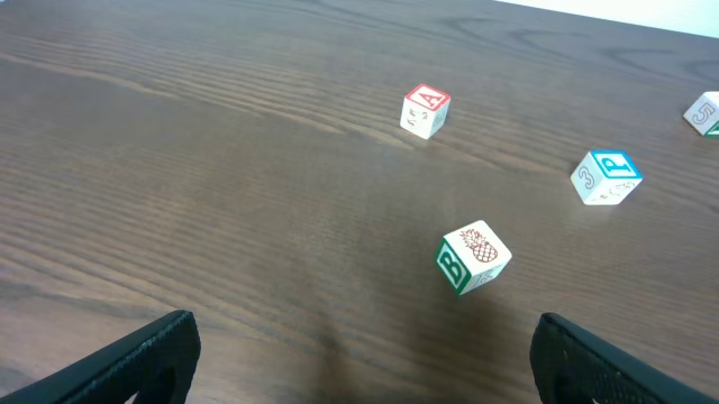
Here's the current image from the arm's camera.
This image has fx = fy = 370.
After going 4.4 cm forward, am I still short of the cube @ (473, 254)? yes
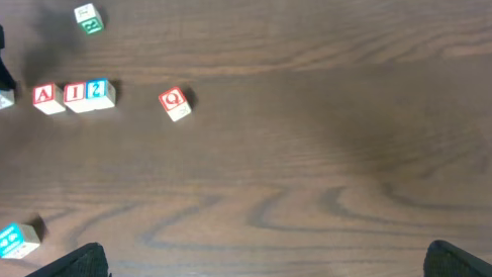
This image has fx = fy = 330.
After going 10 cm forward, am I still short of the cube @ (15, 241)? yes
